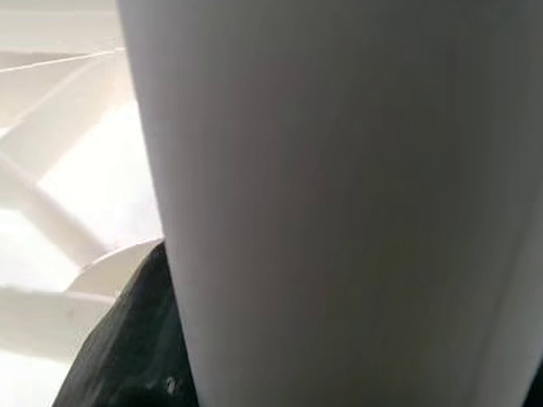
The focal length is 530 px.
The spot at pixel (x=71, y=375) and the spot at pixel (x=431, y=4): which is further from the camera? spot at pixel (x=71, y=375)
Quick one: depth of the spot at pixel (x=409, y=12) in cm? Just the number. 4.3
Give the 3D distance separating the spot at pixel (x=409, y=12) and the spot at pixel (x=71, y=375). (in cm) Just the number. 5.6
